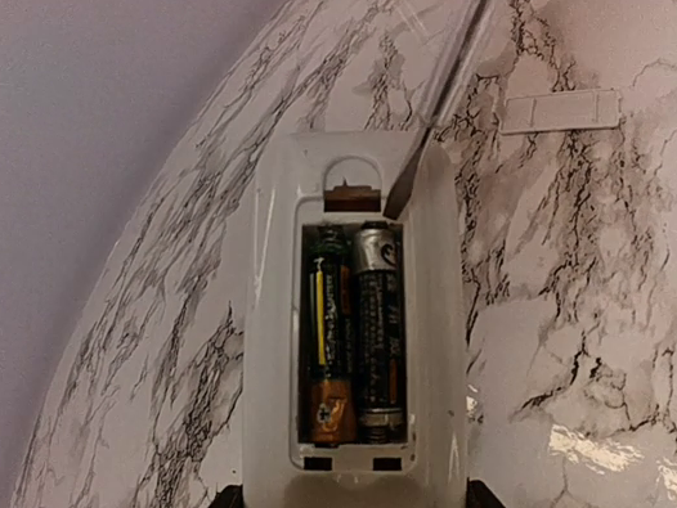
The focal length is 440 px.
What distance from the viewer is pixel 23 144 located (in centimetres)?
38.6

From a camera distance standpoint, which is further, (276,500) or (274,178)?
(274,178)

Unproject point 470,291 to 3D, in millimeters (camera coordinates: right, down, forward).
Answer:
(49, 14, 157)

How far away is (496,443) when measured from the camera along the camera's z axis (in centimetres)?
12.2

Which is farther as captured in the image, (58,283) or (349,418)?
(58,283)

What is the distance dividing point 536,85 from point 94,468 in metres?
0.38

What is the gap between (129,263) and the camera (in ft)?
1.28

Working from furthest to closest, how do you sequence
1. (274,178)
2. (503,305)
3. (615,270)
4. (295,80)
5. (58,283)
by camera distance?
(58,283) → (295,80) → (503,305) → (615,270) → (274,178)

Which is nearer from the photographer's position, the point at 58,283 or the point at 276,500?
the point at 276,500

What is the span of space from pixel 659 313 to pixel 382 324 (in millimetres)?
93

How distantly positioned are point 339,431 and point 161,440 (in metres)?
0.20

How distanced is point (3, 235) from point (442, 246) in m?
0.49

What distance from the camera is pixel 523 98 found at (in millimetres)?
186

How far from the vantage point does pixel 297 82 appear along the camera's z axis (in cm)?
34.8

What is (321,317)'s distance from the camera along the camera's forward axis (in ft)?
0.29

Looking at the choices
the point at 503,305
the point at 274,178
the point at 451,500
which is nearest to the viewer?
the point at 451,500

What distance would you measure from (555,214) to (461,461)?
10.7 centimetres

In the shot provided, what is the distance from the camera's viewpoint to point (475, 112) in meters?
0.20

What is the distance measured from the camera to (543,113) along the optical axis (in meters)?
0.17

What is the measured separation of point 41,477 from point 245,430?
1.352 ft

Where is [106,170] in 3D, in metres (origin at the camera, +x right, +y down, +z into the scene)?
(-0.273, -0.101, 0.457)

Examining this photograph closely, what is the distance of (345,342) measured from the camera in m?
0.09

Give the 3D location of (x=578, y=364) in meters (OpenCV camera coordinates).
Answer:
(0.075, 0.034, 0.118)
